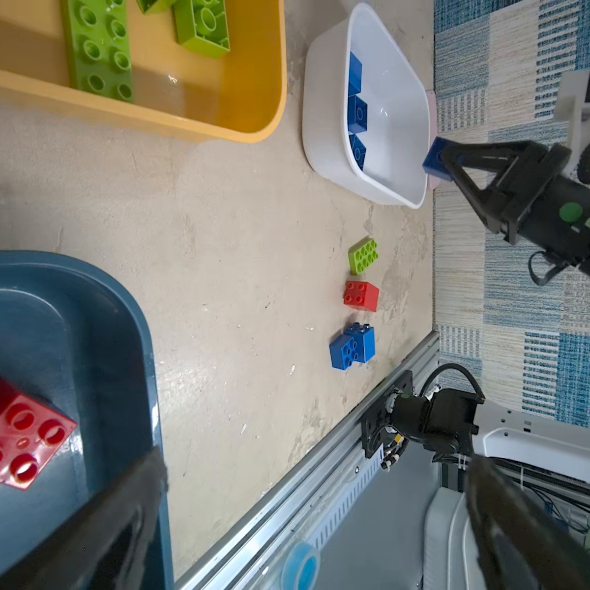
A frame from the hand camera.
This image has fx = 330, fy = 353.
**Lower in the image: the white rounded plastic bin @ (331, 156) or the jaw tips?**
The jaw tips.

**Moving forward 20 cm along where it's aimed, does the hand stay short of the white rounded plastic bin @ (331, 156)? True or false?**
True.

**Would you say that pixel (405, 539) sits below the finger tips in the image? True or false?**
True.

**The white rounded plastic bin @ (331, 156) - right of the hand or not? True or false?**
True.

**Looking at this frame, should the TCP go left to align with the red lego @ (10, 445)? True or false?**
True.

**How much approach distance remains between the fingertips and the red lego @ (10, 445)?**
3.9 cm.

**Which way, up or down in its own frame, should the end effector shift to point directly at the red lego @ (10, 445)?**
Down.

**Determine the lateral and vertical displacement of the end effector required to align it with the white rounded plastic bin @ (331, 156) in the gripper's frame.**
1.2 cm to the right; 4.7 cm up.

